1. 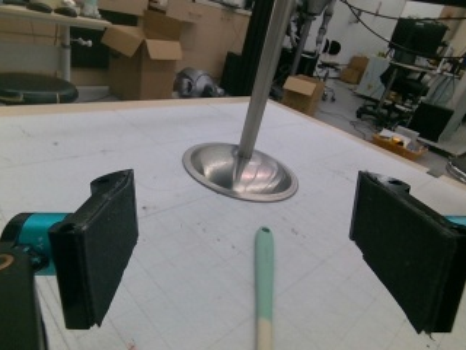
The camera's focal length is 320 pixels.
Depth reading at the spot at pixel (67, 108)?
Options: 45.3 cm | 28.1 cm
45.3 cm
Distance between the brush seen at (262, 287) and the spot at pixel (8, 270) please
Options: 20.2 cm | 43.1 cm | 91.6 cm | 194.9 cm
20.2 cm
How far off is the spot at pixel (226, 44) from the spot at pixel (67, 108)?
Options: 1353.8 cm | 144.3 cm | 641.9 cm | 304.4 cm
304.4 cm
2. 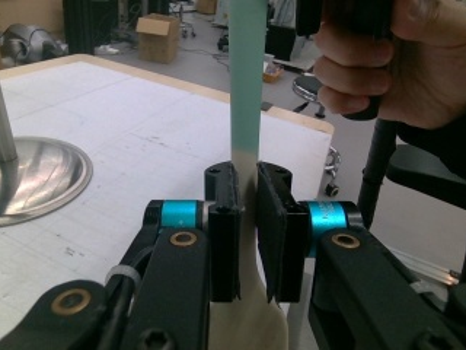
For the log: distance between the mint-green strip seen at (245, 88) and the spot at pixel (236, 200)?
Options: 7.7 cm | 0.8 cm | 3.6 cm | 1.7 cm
3.6 cm
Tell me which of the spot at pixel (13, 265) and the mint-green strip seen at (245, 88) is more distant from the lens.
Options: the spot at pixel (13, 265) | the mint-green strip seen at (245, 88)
the spot at pixel (13, 265)
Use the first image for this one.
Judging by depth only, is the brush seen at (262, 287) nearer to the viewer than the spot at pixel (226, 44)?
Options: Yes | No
Yes
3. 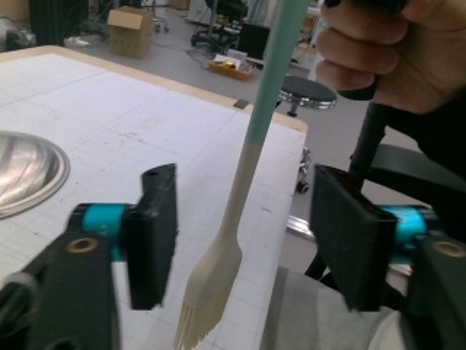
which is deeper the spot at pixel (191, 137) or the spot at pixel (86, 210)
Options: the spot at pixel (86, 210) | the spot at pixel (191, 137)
the spot at pixel (191, 137)
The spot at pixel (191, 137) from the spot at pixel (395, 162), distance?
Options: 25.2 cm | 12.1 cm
25.2 cm
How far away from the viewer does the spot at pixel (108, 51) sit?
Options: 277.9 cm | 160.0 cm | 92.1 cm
277.9 cm
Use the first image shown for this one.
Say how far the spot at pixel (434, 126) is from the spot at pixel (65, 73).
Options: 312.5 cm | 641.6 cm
312.5 cm
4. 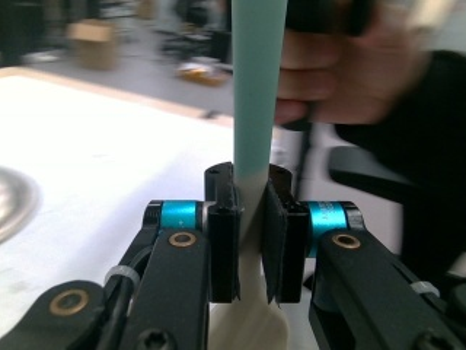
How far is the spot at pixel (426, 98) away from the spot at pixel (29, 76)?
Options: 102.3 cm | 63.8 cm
63.8 cm
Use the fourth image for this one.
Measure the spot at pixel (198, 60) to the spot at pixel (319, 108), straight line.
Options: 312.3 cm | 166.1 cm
312.3 cm
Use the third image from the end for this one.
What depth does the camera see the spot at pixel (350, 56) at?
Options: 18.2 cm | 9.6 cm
18.2 cm
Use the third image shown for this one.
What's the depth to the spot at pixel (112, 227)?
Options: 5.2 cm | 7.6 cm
7.6 cm
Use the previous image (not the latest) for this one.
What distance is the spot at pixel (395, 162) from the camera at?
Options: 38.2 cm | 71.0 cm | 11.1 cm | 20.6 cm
38.2 cm
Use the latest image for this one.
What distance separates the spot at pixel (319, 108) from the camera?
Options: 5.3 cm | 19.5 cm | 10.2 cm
19.5 cm
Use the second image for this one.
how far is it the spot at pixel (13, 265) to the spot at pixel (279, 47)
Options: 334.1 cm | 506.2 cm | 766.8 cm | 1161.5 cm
334.1 cm
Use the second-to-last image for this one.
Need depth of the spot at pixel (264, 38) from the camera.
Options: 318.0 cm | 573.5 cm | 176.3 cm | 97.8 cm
318.0 cm
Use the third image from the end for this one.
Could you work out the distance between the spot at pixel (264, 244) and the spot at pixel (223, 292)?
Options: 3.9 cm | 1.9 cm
1.9 cm
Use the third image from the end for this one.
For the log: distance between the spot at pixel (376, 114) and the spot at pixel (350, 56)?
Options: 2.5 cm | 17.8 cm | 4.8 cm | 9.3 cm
4.8 cm
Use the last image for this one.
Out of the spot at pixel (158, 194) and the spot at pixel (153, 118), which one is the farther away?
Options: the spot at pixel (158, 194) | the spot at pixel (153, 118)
the spot at pixel (153, 118)
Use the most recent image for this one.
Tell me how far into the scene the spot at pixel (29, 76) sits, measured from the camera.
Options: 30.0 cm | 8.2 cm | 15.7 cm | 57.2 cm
57.2 cm
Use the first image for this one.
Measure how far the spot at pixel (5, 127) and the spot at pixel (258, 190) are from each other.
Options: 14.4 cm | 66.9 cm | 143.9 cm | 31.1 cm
31.1 cm
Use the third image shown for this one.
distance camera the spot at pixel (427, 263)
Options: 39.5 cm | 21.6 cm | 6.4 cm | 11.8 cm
6.4 cm
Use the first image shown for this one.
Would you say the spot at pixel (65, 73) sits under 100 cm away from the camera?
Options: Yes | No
No
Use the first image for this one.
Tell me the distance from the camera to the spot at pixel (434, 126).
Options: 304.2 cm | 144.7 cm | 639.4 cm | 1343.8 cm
304.2 cm
